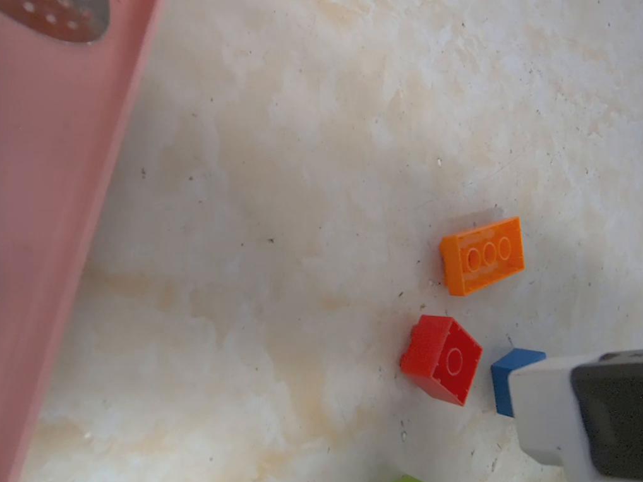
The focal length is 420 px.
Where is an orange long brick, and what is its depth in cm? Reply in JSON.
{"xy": [480, 253], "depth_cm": 23.9}
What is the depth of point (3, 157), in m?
0.127
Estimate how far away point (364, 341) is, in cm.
20.9
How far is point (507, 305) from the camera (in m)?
0.275
